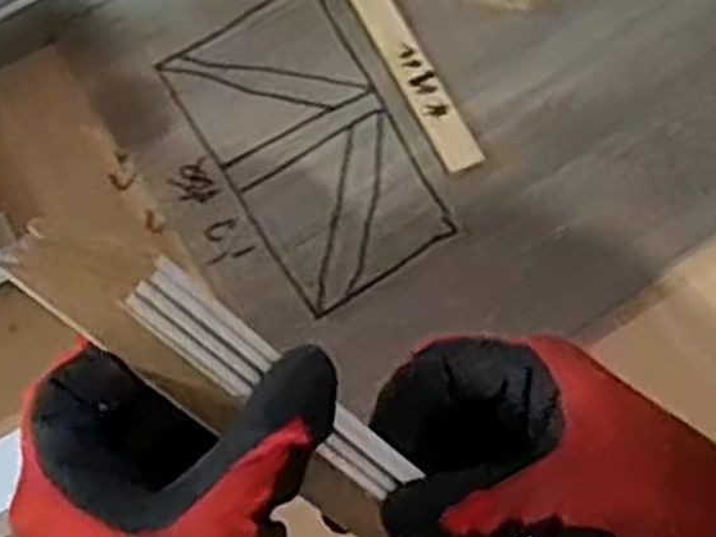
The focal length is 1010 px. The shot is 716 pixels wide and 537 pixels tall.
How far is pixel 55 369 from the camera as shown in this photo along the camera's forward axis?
335 mm

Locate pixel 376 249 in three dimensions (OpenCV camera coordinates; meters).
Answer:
(0.012, -0.012, 0.616)

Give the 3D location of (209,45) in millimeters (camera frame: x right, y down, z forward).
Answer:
(-97, -146, 663)

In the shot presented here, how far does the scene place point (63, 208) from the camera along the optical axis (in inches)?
25.21

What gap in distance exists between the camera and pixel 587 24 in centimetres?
65.6

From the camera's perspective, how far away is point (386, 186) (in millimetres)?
627

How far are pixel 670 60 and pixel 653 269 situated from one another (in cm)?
14.1

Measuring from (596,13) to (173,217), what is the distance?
11.98 inches

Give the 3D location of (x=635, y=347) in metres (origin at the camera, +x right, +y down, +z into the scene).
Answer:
(0.170, 0.048, 0.611)

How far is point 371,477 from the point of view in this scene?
33.9 centimetres

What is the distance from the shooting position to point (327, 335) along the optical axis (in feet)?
1.978

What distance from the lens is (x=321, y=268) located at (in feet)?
2.009

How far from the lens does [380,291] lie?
61.3cm

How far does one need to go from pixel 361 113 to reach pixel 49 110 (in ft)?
0.671

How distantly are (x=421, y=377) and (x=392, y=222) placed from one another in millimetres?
265

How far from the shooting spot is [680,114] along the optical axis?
630 mm
